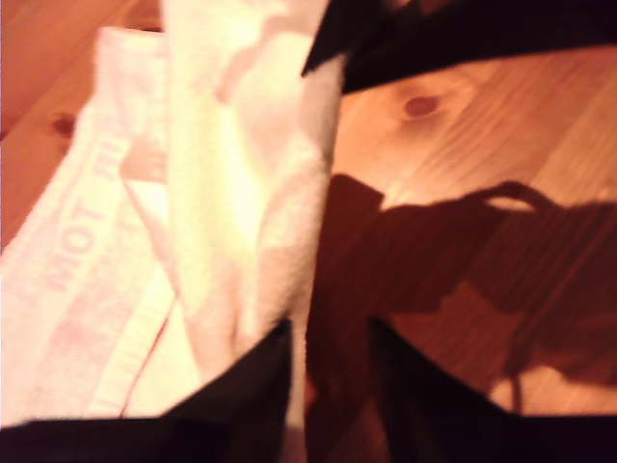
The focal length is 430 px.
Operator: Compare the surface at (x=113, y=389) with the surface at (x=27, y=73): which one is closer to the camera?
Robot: the surface at (x=113, y=389)
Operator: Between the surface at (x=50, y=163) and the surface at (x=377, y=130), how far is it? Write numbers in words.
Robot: seven inches
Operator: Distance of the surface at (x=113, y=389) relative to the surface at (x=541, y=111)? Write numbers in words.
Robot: ten inches
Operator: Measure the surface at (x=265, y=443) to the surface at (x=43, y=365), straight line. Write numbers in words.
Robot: six inches
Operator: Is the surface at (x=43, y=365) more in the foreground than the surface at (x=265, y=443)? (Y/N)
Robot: N
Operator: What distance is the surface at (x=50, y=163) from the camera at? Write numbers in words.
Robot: nine inches
